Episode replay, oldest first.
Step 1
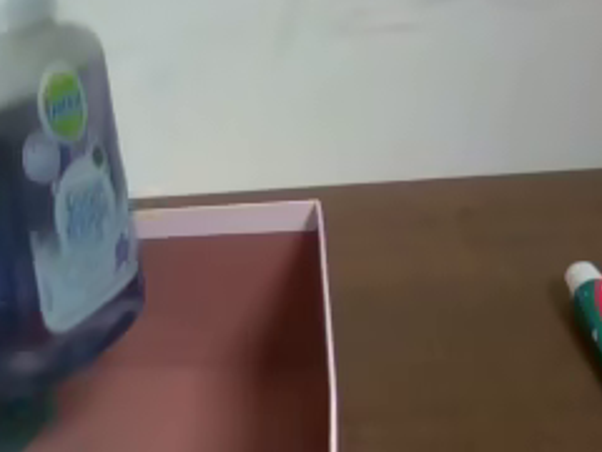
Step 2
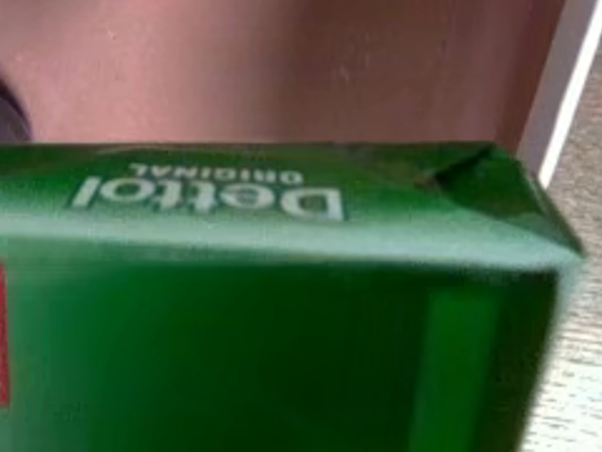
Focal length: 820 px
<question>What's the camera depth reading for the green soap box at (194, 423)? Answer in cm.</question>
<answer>5.7 cm.</answer>
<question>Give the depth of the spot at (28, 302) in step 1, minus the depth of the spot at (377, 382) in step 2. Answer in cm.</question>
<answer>18.5 cm.</answer>
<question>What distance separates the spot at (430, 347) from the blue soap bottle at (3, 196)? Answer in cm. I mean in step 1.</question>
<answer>26.8 cm.</answer>
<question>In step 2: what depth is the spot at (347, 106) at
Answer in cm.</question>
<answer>20.0 cm.</answer>
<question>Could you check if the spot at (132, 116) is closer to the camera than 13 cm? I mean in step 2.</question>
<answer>No.</answer>
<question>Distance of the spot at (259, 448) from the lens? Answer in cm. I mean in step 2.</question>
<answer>5.8 cm.</answer>
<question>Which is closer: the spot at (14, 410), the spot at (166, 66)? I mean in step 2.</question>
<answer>The spot at (14, 410).</answer>
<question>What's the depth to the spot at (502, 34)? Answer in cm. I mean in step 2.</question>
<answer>19.3 cm.</answer>
